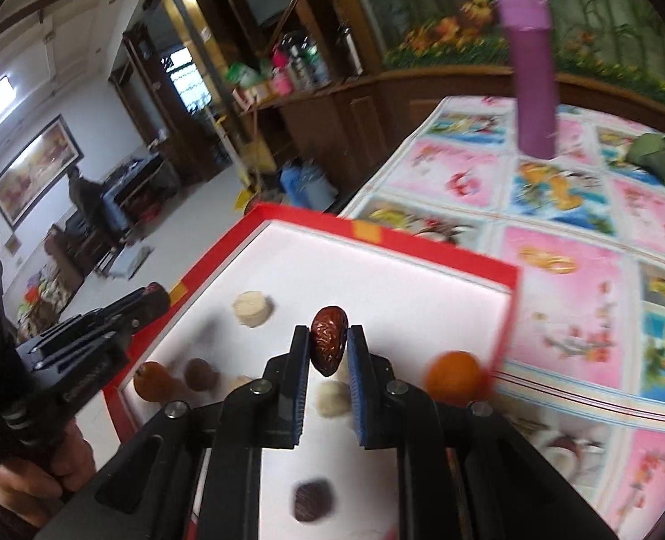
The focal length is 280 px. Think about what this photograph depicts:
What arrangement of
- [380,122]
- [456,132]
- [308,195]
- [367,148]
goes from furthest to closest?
1. [308,195]
2. [367,148]
3. [380,122]
4. [456,132]

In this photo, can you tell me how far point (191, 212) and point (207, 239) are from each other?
84.2 centimetres

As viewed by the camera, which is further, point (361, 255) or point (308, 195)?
point (308, 195)

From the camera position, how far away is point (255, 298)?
20.5 centimetres

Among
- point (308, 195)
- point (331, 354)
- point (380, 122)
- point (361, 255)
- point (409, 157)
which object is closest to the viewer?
point (331, 354)

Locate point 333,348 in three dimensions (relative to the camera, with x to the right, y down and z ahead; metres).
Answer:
(0.000, 0.033, 0.115)

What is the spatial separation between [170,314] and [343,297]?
0.539 ft

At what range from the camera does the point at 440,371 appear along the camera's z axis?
12.2cm

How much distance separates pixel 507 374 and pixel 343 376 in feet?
0.327

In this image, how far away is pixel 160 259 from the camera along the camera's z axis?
211.5 centimetres

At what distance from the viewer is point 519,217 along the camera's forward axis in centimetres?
20.8

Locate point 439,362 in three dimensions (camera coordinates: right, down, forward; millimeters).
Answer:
(53, 46, 126)

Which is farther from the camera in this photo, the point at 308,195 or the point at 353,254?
the point at 308,195

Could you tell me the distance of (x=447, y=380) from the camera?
11.7cm

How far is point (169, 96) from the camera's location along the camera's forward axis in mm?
2405

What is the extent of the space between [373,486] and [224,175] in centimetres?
346.2

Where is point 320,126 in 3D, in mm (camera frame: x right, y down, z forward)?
(-62, -753, 1319)

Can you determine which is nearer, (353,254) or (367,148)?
(353,254)

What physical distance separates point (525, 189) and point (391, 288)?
7.48 inches

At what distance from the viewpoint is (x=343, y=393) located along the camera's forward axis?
138 millimetres

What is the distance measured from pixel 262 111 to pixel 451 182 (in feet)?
5.782

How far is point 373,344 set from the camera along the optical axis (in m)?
0.170

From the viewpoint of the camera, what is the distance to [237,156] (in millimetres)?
1991
